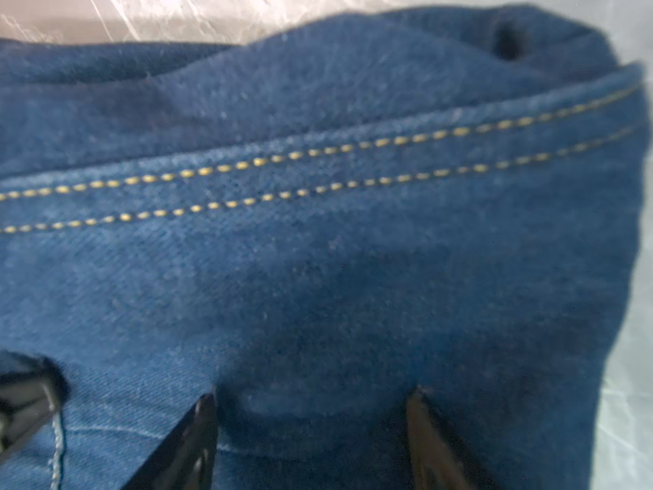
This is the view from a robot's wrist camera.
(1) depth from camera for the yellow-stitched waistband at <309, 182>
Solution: 7.5 centimetres
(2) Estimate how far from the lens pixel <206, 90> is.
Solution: 7.4 centimetres
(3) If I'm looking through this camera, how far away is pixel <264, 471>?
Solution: 10.0 centimetres
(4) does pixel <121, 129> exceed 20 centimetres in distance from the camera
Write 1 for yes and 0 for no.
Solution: 0
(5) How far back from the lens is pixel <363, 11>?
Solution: 10.7 centimetres
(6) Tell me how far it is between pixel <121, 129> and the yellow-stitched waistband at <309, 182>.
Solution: 4.7 centimetres
